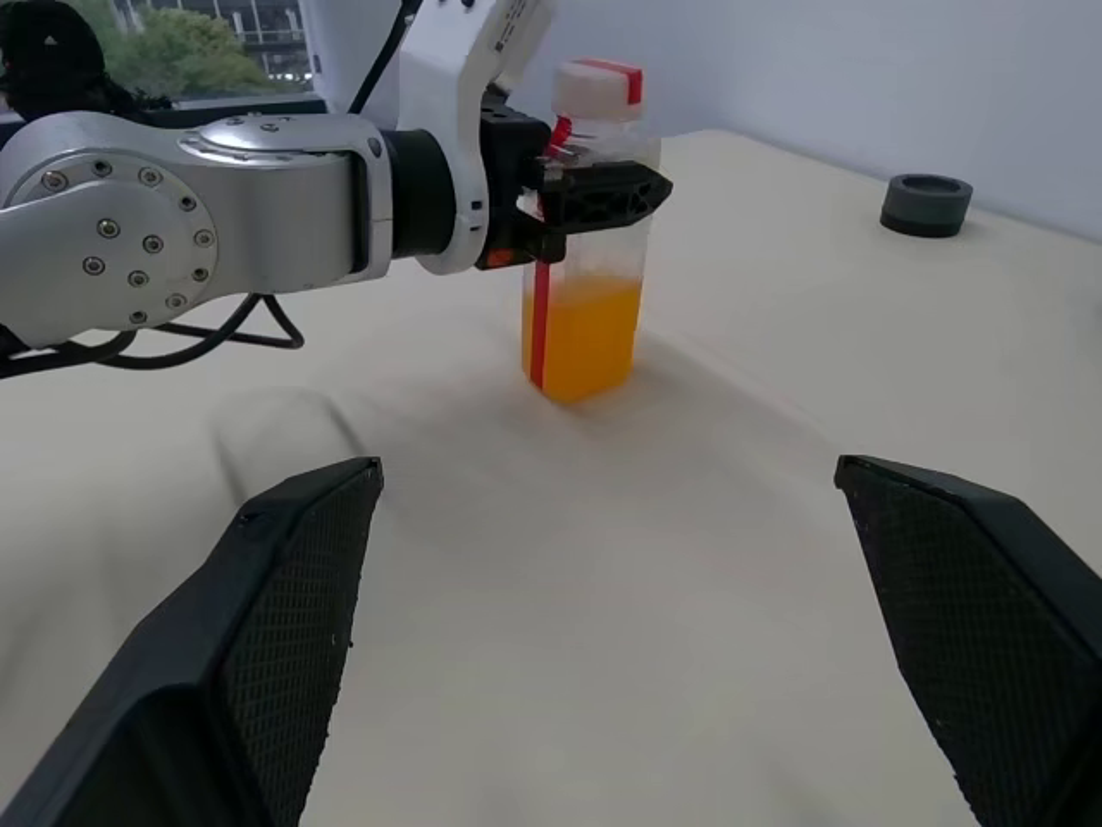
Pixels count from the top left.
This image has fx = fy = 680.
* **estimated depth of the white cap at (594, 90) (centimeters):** 26.6
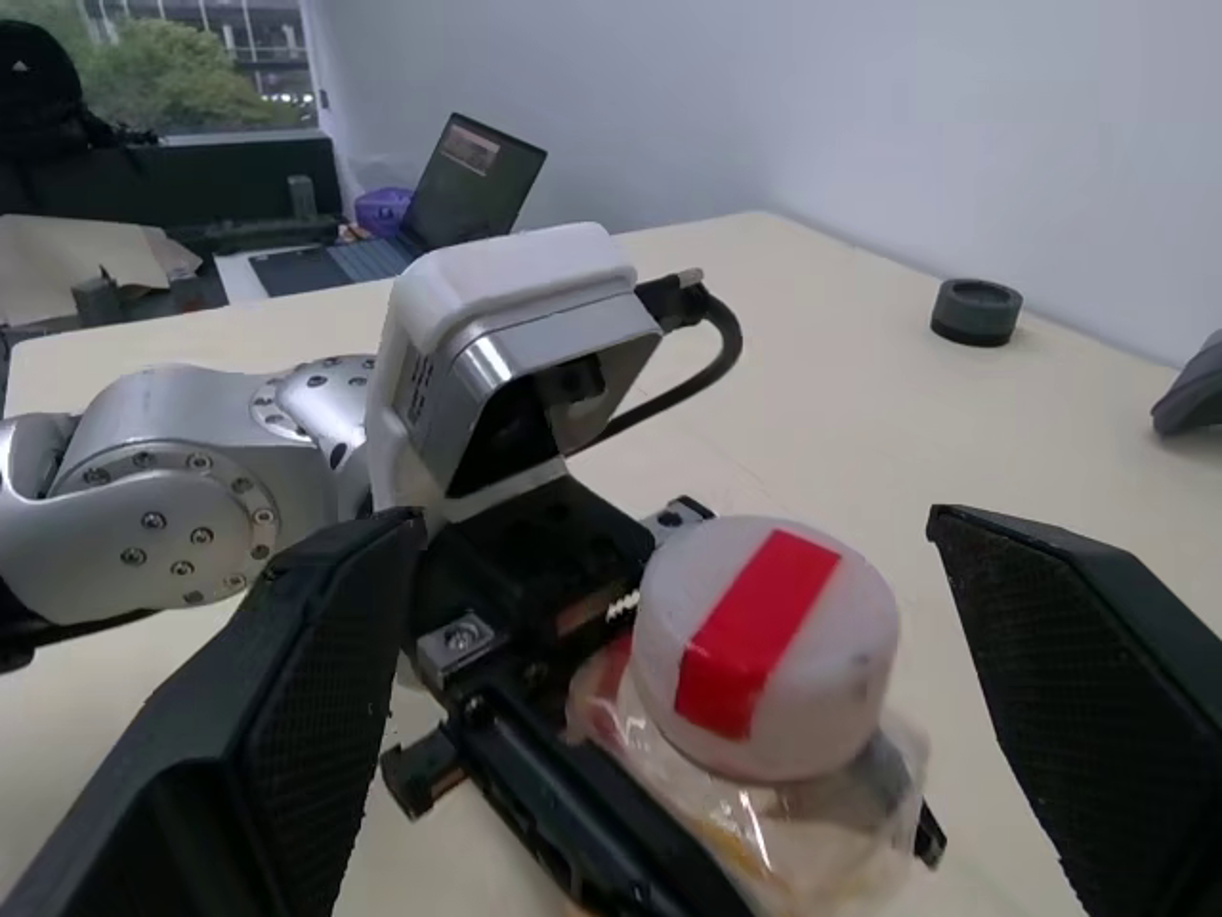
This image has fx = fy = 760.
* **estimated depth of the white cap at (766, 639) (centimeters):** 9.9
